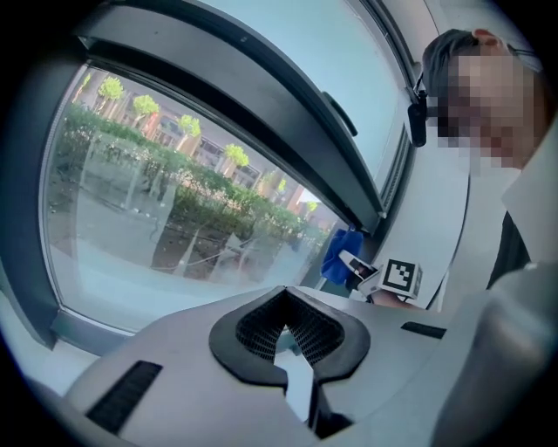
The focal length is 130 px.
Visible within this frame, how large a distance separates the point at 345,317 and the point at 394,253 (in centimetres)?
52.6

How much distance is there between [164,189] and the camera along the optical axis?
20.0 cm

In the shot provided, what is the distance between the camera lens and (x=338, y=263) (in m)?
0.306

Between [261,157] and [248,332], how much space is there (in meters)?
0.285

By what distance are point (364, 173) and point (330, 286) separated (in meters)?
0.452

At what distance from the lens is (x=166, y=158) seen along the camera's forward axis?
18.0 centimetres

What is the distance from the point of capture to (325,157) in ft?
0.678

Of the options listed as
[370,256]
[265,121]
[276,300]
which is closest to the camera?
[276,300]

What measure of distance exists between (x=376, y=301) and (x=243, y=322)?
10.40 inches

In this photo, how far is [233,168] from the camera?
0.249 meters

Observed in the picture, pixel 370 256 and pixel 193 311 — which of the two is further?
pixel 370 256

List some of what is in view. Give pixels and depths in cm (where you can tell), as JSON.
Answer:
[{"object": "glass", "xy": [173, 202]}, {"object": "cloth", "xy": [333, 264], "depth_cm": 31.2}]

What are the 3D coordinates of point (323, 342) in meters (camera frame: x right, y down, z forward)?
(0.025, 0.071, 0.060)

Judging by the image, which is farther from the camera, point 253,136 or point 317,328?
point 253,136

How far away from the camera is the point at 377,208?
37.3cm

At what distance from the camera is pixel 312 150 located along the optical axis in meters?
0.189

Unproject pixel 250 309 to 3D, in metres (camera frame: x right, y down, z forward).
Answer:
(-0.018, 0.051, 0.069)

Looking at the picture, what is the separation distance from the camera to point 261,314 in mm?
75
